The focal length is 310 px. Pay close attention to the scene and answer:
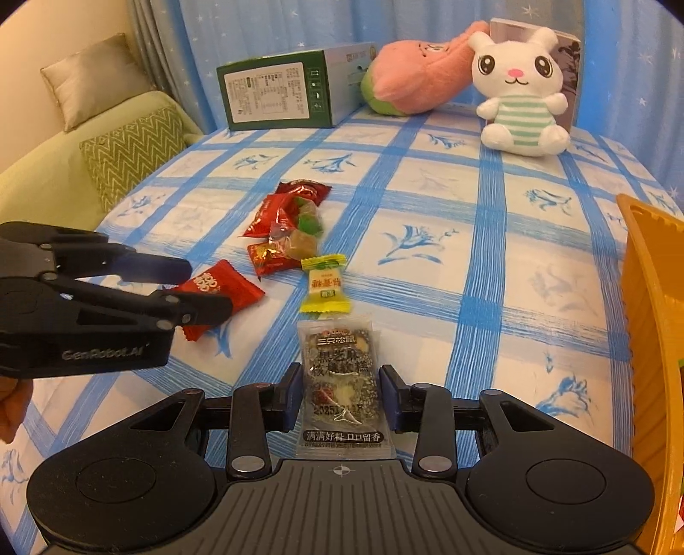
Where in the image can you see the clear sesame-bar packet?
[340, 380]

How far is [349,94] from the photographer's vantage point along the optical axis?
458 millimetres

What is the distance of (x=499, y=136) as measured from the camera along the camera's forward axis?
0.32 metres

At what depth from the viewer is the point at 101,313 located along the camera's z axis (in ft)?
0.31

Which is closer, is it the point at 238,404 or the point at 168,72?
the point at 238,404

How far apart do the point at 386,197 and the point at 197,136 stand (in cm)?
119.6

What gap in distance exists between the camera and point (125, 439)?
2.24 inches

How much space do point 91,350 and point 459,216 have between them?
27.9cm

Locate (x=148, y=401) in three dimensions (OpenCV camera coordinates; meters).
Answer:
(-0.129, 0.071, 0.179)

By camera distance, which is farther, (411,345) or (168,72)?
(168,72)

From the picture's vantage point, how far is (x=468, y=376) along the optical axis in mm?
171

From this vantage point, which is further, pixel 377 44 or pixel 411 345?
pixel 377 44

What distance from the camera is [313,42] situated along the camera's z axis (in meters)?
0.66

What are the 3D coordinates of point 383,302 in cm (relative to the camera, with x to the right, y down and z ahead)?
(2.9, 0.4, 21.5)

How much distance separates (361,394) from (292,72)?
1.517 feet

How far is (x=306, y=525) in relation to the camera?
0.04 meters

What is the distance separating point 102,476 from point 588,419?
21.9cm

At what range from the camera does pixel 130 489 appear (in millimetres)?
42
